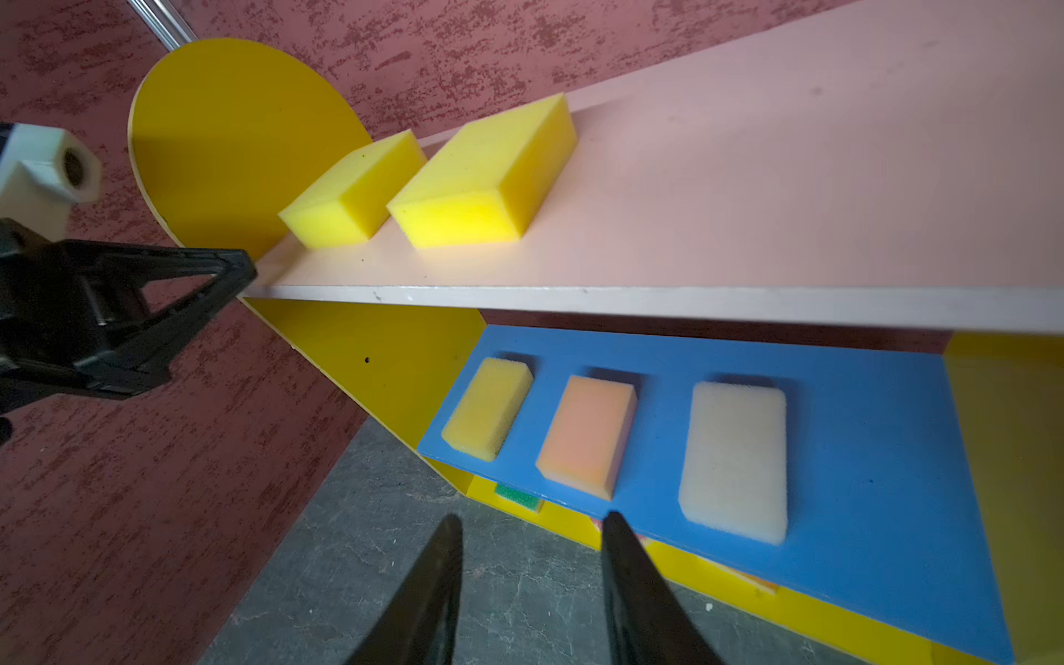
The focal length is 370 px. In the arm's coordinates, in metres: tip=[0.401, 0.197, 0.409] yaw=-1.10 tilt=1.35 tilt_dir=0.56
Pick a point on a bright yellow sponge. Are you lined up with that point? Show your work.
Bright yellow sponge: pixel (482, 419)
Spot straight below the gripper: (520, 536)
Error right in the image ≈ -0.138 m
Error up in the image ≈ 0.218 m
Image right, in the arm's axes = (cos(yaw), sin(yaw)) = (cos(-1.10), sin(-1.10)) = (0.454, -0.891)
Image up, in the arm's axes = (-sin(yaw), cos(yaw)) = (0.891, 0.454)
Move = error right × image right + error up × image up = -0.138 × (0.454, -0.891) + 0.218 × (0.891, 0.454) = (0.132, 0.222) m
Target = tip + move = (0.401, 0.197) + (0.132, 0.222) = (0.533, 0.419) m
Length of the move = √(0.132² + 0.222²) = 0.258 m
Lined up (within 0.02 m)? 0.258 ≥ 0.02, so no
